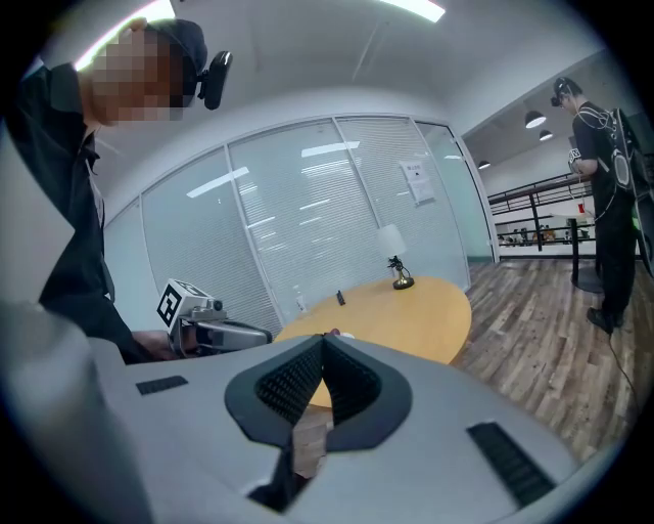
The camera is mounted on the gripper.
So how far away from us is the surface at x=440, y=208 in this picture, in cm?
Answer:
~149.5 centimeters
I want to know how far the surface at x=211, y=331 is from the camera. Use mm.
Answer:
~170 millimeters
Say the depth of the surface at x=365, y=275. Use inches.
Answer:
~52.8 inches
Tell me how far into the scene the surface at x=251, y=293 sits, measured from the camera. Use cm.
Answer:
~120.1 centimeters
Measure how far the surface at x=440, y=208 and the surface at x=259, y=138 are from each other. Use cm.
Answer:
~206.8 centimeters
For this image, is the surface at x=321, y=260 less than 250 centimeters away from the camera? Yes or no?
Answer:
yes
